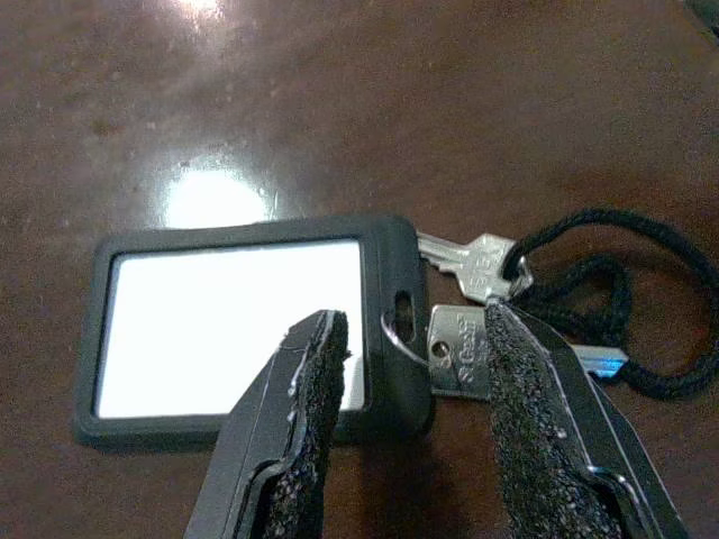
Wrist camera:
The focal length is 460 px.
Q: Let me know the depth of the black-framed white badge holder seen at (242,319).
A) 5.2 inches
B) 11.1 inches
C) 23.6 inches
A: A
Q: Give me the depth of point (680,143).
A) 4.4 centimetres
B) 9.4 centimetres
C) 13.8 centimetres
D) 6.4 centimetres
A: C
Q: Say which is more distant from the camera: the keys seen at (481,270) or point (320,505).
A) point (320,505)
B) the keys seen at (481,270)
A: B
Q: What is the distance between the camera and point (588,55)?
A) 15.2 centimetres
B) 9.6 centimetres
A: A
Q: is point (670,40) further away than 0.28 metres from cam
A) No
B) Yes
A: A
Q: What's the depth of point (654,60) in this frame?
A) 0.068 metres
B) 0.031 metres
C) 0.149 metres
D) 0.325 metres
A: C
